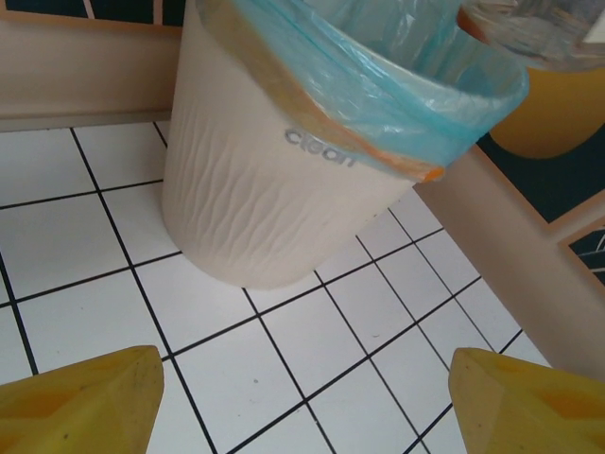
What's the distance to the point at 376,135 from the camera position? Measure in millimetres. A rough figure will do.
219

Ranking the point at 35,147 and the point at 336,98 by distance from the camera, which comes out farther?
point at 35,147

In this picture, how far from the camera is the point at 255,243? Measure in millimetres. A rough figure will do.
341

